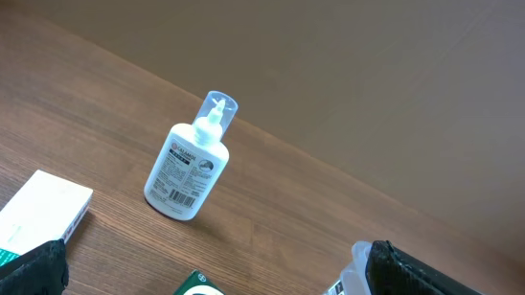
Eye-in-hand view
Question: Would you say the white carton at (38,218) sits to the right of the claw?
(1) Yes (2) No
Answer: 2

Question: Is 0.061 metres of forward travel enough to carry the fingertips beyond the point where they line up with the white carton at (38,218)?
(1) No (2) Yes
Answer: 1

